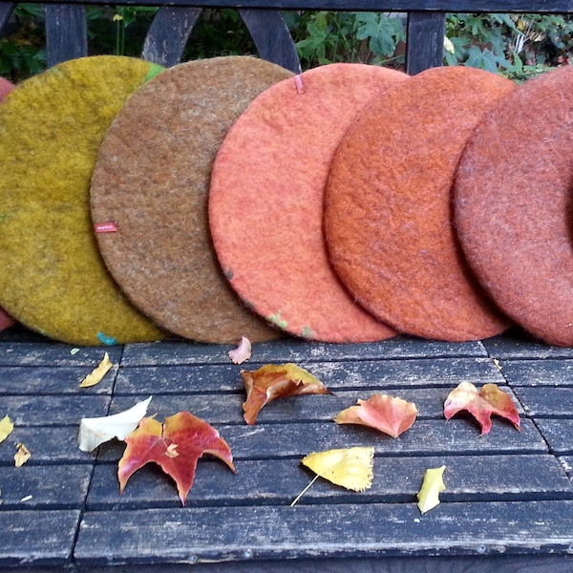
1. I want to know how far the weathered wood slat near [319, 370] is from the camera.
114.0 cm
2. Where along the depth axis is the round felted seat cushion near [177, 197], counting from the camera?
118.2 cm
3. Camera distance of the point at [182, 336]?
119.5 cm
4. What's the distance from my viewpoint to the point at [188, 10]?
127.1 cm
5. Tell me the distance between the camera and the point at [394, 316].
119.2 cm
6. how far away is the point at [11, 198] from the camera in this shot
117.5 cm
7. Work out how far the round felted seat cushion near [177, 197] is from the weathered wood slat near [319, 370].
28.0 cm
